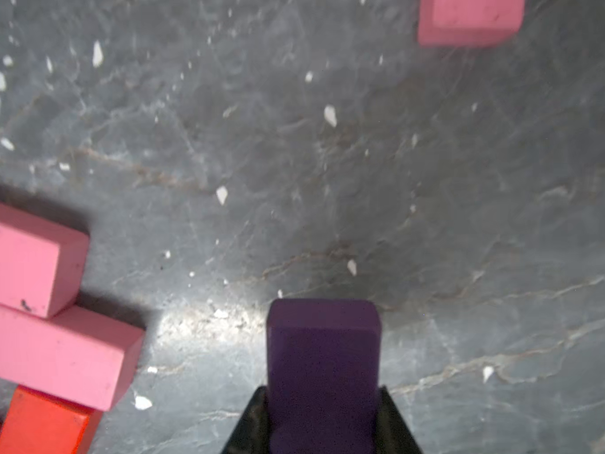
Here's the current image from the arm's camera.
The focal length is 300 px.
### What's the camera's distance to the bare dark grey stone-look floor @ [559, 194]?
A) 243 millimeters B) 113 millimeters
B)

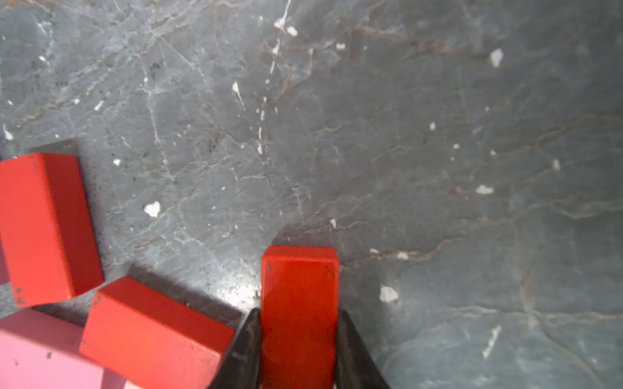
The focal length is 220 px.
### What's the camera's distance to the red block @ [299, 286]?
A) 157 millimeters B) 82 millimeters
B)

